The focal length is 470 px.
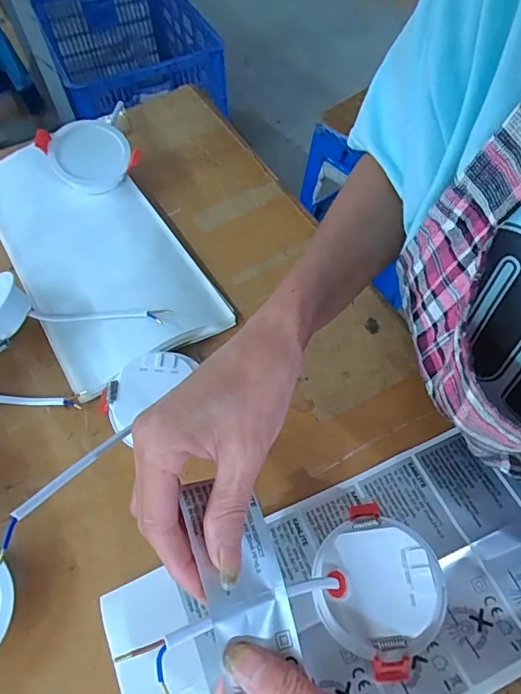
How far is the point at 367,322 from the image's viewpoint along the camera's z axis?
375mm

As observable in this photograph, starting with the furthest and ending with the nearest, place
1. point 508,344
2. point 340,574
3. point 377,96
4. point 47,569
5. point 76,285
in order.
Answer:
point 76,285 > point 377,96 > point 47,569 > point 340,574 > point 508,344

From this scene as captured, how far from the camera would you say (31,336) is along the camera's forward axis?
1.237ft

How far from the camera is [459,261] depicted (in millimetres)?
206

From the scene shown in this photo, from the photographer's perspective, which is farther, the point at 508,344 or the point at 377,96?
the point at 377,96

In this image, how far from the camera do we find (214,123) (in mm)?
523

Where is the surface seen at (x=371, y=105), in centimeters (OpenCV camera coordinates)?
(7.8, -17.0, 33.4)

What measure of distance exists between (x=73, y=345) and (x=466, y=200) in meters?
0.289

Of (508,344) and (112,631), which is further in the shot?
(112,631)

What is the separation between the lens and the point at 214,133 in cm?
51.6

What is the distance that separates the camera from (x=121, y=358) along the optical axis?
0.349 metres

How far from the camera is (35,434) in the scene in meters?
0.337

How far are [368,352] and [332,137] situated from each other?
2.688 feet

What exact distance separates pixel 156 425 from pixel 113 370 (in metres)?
0.145

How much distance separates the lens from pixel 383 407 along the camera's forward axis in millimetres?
338

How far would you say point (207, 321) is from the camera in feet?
1.216

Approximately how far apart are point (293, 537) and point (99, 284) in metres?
0.249

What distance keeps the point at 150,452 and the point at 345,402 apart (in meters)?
0.172

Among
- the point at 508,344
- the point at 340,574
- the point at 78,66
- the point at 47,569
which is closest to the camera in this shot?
the point at 508,344

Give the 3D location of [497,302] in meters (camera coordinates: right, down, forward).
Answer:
(0.100, -0.019, 0.201)

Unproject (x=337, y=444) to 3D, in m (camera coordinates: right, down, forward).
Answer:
(0.053, 0.067, 0.326)

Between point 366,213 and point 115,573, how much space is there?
0.905 ft

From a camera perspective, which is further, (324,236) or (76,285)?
(76,285)
